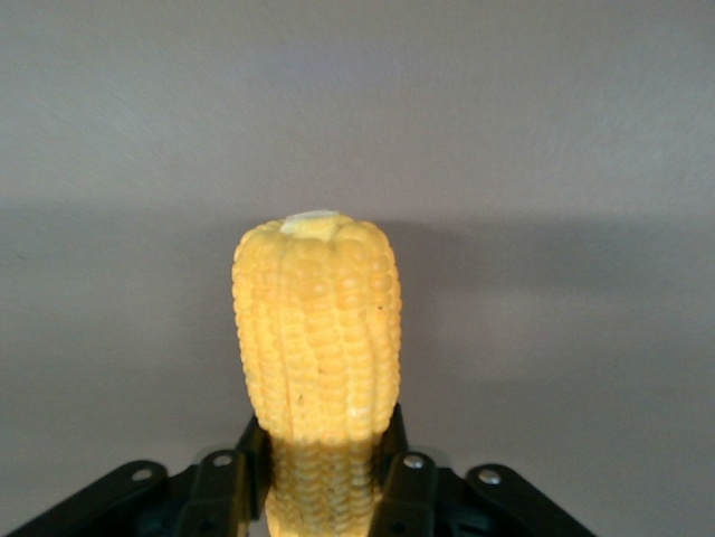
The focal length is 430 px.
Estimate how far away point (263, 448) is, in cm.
13.1
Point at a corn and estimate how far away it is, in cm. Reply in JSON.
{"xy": [316, 284], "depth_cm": 11.0}
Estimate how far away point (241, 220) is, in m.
0.18
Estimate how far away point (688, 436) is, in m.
0.20
